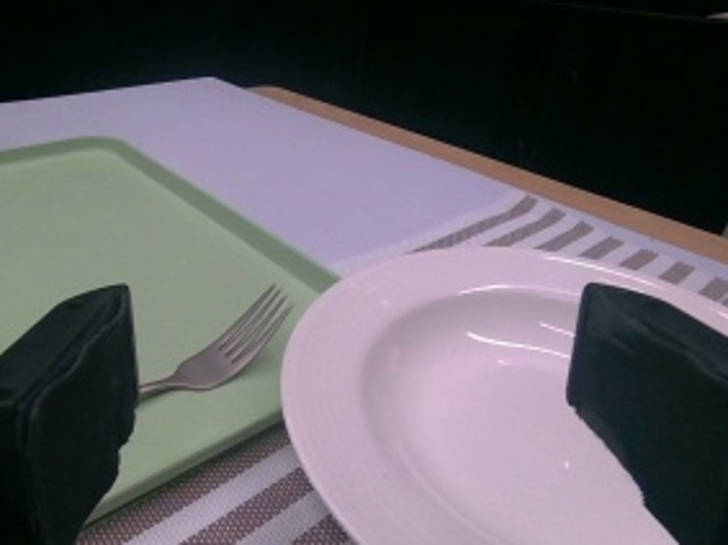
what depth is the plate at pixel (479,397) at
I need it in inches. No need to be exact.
10 in
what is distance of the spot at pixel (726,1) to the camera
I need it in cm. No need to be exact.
146 cm
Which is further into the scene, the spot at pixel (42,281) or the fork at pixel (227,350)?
the spot at pixel (42,281)
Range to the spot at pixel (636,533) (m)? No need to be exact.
0.20 m
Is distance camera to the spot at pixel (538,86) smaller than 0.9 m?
no
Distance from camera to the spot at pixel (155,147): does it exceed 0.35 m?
yes
